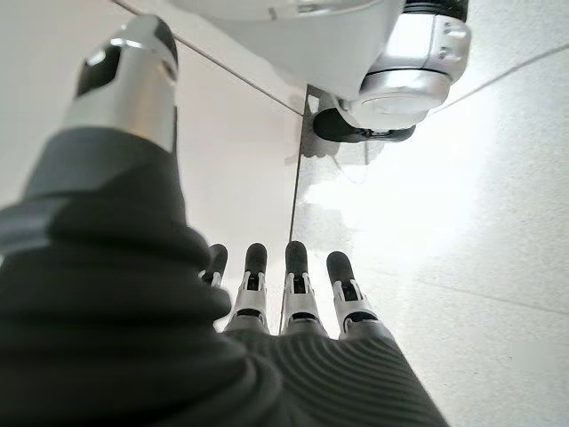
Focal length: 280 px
Along the viewing direction, how far away is the floor seen at x=462, y=213?
Around 556 mm.

Which of point x=209, y=46 or point x=279, y=187 is the shorter distance from the camera?
Point x=209, y=46.

Which is closer to where the photo was taken from, point x=309, y=148 or point x=63, y=54?
Point x=63, y=54.

How far away from the viewer does point x=472, y=187 sit?
Around 547 mm.

Which of these is closer to the viewer: point x=492, y=32 or point x=253, y=161?
Point x=253, y=161.

